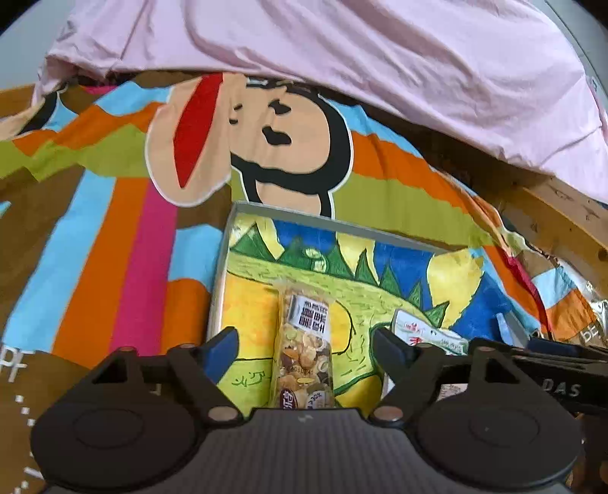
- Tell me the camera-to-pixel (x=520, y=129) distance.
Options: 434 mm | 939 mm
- 434 mm
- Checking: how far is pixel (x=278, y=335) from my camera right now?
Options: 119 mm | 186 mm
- 186 mm
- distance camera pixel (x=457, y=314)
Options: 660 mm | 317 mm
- 317 mm
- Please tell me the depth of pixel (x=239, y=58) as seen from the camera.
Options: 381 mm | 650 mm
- 381 mm
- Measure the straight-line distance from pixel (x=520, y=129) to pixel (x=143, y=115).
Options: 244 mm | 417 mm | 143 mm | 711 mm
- 711 mm
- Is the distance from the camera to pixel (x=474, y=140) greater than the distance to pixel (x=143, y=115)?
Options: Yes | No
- Yes
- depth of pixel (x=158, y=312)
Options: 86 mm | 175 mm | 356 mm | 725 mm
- 175 mm
